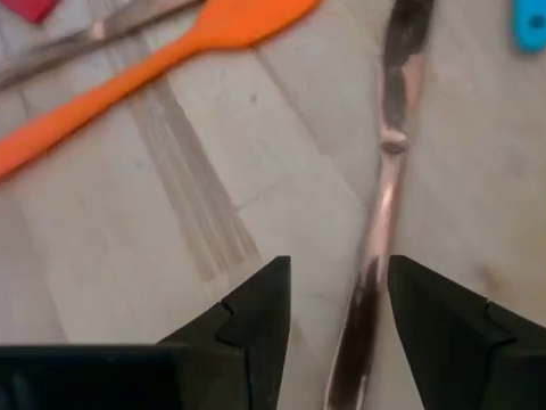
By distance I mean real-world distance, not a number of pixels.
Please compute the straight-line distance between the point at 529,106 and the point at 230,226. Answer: 5 inches
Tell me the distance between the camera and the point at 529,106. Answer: 6 inches
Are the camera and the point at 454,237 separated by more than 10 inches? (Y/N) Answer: N
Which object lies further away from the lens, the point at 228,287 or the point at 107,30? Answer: the point at 107,30
